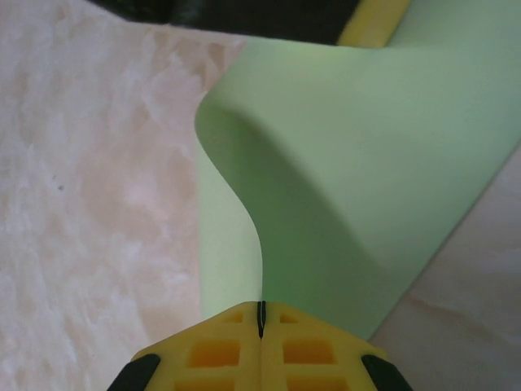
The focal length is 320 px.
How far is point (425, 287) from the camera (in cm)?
9.3
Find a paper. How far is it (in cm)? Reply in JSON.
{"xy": [355, 154], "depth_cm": 10.5}
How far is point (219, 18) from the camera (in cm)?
6.1
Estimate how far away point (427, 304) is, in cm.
9.2
